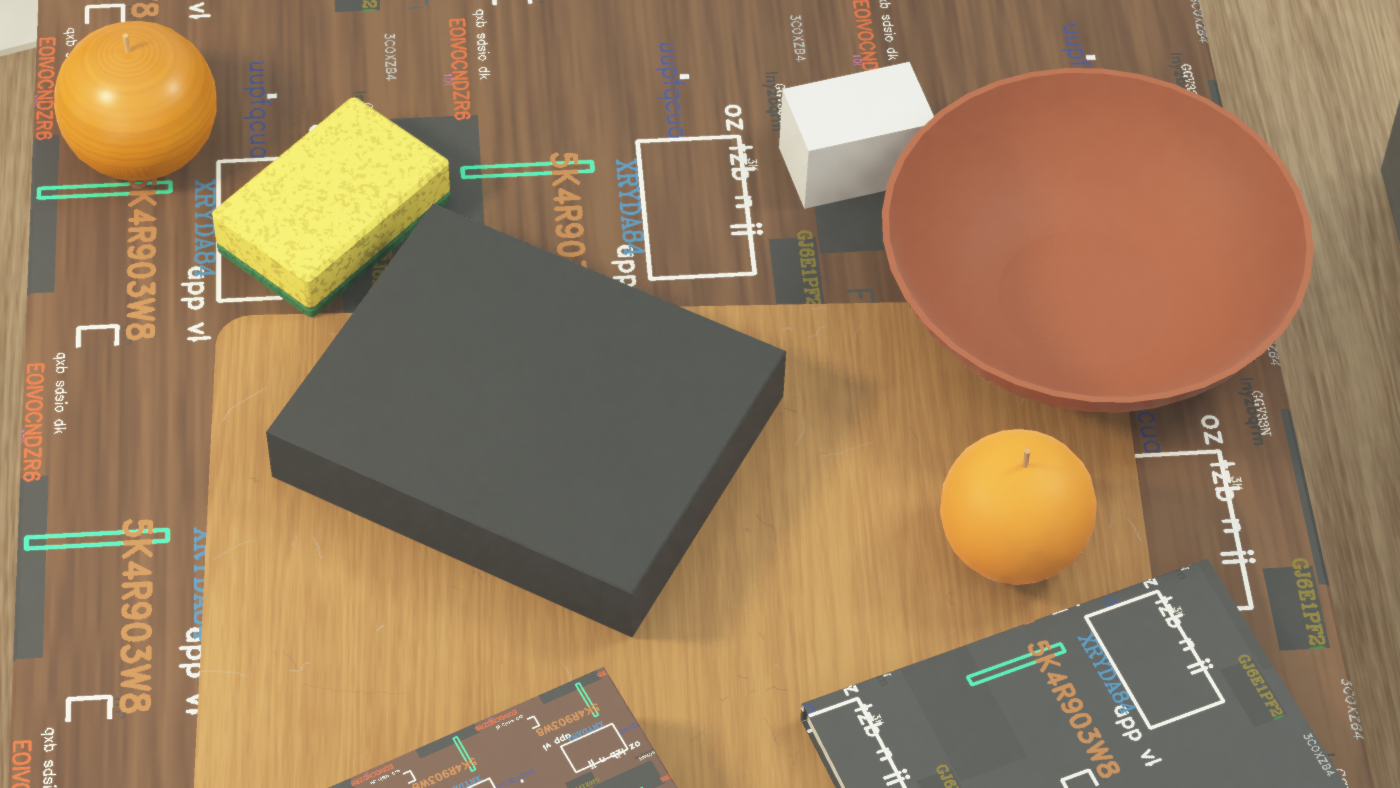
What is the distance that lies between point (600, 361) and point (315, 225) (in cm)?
15.0

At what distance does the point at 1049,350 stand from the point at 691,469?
18.5cm

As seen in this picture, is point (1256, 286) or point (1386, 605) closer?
point (1256, 286)

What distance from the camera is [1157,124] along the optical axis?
1.621 m

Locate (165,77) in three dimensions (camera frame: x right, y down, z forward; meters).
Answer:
(-0.238, -0.141, 1.590)

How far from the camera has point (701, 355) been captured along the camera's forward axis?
153.9 centimetres

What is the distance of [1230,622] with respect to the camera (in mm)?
1488

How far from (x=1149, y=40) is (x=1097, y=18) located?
0.090 feet

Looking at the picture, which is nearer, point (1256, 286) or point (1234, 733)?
point (1234, 733)

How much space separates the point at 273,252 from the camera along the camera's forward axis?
1.575 meters

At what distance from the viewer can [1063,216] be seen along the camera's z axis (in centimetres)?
162.7

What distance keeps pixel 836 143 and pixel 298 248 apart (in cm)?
24.5

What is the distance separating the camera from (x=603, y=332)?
154.5cm

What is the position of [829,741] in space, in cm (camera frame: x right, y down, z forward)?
(5.3, 14.1, 144.9)

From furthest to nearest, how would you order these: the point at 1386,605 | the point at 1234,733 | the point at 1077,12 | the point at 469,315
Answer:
the point at 1386,605, the point at 1077,12, the point at 469,315, the point at 1234,733

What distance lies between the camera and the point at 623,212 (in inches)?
64.19

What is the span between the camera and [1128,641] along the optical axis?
1.481 metres
